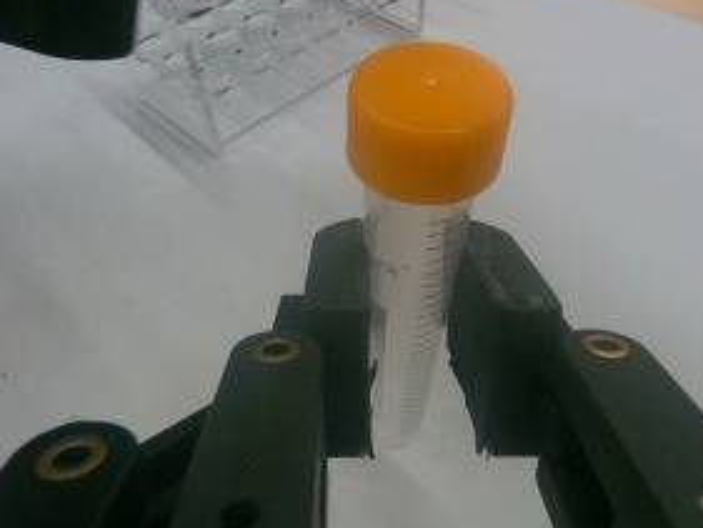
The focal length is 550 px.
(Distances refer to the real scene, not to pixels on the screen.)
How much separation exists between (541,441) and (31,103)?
13.13 inches

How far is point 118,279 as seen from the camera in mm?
226

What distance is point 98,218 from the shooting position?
0.250 metres

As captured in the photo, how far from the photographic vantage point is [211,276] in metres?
0.224

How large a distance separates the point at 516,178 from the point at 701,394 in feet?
0.385

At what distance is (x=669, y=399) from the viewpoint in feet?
0.204

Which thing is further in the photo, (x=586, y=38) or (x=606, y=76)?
(x=586, y=38)

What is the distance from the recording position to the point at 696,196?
234mm

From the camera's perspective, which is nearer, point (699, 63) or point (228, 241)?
point (228, 241)

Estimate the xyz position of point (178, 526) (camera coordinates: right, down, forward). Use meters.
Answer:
(-0.015, 0.023, 0.048)

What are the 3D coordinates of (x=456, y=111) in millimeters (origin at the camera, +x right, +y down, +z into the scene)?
(13, -18, 66)

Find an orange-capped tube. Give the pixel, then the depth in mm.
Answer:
[416,241], 80 mm

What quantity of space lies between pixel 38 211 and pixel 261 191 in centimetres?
10.3

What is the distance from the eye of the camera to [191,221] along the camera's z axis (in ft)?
0.803

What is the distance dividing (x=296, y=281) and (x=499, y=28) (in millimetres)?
222

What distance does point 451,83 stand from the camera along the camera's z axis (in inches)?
2.68

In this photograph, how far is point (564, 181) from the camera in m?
0.245

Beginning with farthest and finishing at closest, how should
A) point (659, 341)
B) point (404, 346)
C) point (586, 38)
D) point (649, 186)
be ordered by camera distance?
point (586, 38), point (649, 186), point (659, 341), point (404, 346)
